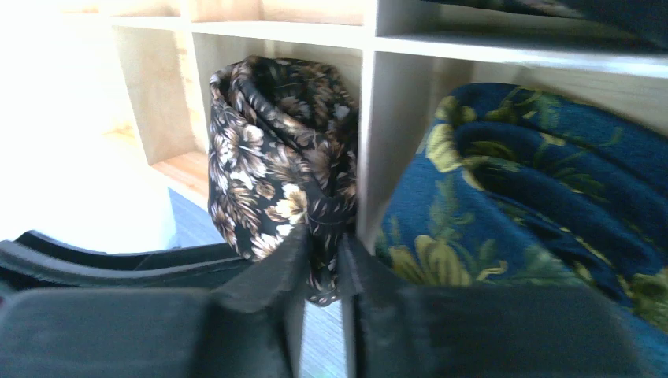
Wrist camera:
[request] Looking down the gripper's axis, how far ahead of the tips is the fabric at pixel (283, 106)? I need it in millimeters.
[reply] Looks like 38 mm.
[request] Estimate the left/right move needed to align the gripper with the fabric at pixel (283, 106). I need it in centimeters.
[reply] Approximately 1.6 cm to the left.
